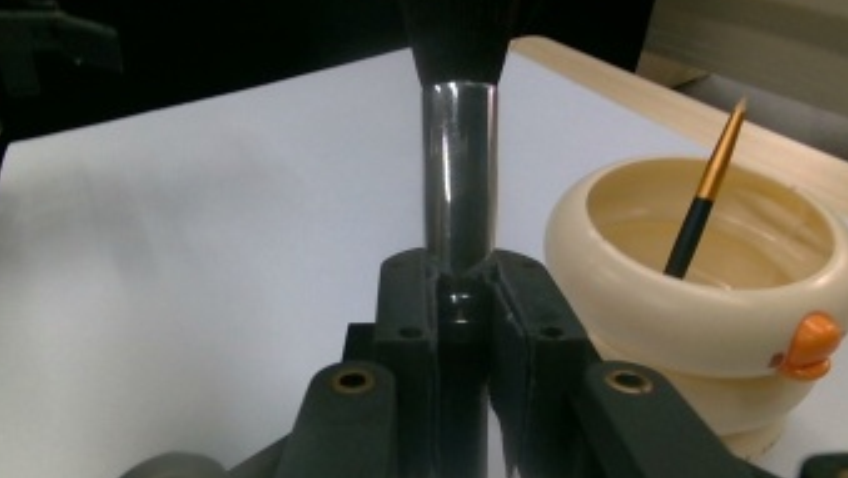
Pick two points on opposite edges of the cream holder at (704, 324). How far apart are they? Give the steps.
True size ≈ 9.8 cm
Opposite edges: (601, 172), (819, 379)
Apparent size = √((819 - 601)² + (379 - 172)²) = 301 px
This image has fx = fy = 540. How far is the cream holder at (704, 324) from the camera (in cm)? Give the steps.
Depth = focal length × true size / apparent size = 540 × 9.8 / 301 = 17.6 cm
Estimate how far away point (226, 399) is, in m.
0.266
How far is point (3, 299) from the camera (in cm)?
33.4
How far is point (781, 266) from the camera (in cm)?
20.6
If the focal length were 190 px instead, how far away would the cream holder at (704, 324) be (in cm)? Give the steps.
Depth = focal length × true size / apparent size = 190 × 9.8 / 301 = 6.2 cm
